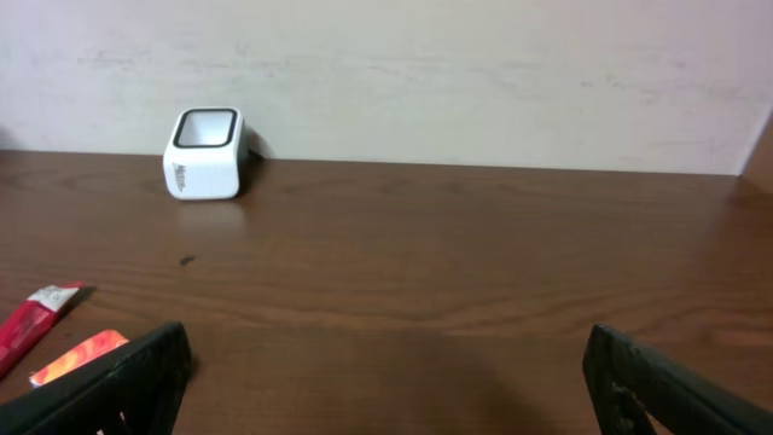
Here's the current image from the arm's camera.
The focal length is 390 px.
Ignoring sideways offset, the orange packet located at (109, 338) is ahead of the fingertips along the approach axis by 0.135 metres.
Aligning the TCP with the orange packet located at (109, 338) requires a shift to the left.
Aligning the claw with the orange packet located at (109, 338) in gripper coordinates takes 0.190 metres left and 0.117 metres down.
